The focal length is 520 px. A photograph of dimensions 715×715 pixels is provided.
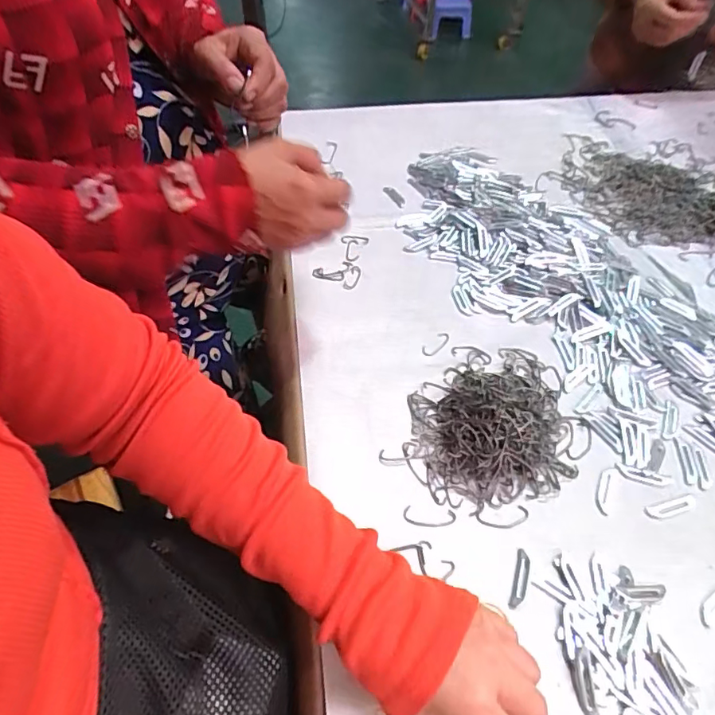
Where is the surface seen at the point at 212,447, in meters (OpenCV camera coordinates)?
(-0.086, 0.053, 0.308)

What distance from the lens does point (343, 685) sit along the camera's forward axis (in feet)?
1.045

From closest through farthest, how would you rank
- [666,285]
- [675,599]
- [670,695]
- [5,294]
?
1. [5,294]
2. [670,695]
3. [675,599]
4. [666,285]

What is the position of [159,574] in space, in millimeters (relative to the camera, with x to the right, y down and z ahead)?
(-128, 141, 337)

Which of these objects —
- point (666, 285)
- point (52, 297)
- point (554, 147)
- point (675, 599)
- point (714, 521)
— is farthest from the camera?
point (554, 147)

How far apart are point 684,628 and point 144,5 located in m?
0.683

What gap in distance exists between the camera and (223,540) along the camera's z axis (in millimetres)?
315

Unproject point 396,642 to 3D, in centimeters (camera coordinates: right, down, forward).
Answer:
(2.1, 15.0, 27.4)

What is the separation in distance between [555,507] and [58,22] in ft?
1.805

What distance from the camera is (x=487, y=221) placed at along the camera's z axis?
58.2 centimetres

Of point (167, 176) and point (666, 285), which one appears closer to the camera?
point (167, 176)

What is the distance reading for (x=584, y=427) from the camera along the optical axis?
17.36 inches

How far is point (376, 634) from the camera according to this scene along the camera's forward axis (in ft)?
0.905

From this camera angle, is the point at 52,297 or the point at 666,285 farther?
the point at 666,285

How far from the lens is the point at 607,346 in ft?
1.592

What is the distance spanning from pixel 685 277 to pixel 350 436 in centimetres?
40.1

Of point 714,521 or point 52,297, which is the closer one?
point 52,297

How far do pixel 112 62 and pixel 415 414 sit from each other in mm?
418

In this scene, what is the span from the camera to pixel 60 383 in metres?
0.252

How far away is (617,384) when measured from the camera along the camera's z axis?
46.6cm

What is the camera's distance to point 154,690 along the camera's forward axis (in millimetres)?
298

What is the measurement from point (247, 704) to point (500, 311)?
39.0 cm

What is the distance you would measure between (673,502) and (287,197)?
1.246 ft
